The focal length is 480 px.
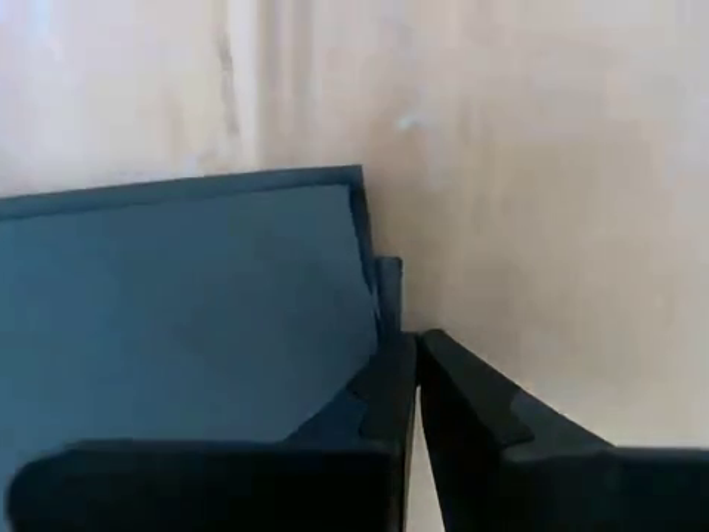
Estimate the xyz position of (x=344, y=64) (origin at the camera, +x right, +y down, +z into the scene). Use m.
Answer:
(-0.002, -0.043, 0.101)

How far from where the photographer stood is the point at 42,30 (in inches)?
4.26

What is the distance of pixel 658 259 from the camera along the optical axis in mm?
99

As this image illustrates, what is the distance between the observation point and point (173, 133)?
10.8cm

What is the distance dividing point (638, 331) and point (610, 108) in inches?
1.91

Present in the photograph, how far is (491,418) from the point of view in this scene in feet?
0.21

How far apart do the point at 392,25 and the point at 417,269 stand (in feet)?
0.17

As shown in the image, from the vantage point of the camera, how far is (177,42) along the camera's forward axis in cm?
10.5

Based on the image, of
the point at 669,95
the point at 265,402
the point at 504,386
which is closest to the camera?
the point at 504,386

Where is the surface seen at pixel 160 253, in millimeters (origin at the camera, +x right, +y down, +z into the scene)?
(-44, -3, 110)

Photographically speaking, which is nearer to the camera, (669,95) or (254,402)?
(669,95)

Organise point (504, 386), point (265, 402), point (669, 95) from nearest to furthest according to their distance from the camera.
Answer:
point (504, 386), point (669, 95), point (265, 402)

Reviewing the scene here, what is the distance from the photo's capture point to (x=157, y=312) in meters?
0.11

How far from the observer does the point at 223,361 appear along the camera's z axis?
11.3 centimetres

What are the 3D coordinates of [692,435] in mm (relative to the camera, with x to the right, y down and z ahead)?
(77, 39, 105)

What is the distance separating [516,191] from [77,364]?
110 millimetres

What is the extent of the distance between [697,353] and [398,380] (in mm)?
74

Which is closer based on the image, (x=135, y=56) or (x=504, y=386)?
(x=504, y=386)

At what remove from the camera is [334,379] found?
111 millimetres

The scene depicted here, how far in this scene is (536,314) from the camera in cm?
10.5

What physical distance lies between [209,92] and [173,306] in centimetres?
4.9
